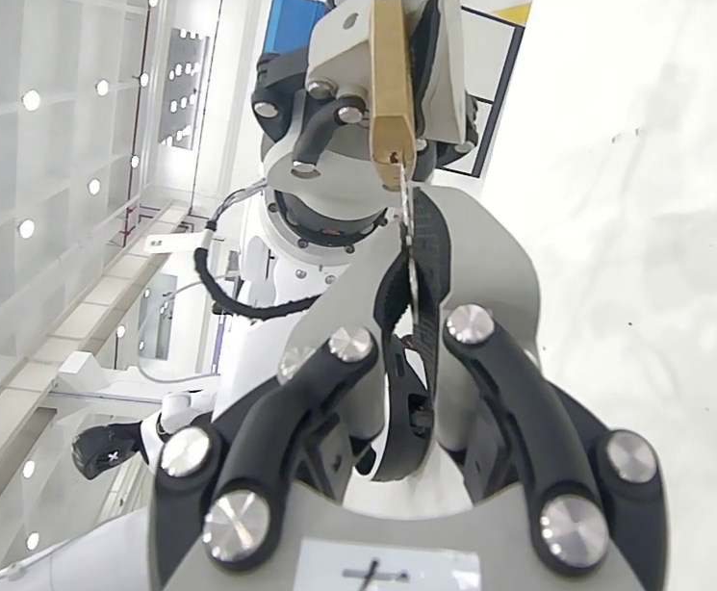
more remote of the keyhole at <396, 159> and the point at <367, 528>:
the keyhole at <396, 159>
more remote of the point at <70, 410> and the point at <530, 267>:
the point at <70, 410>
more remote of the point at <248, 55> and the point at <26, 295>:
the point at <248, 55>
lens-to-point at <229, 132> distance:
6.0 m
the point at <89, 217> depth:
5.6 m
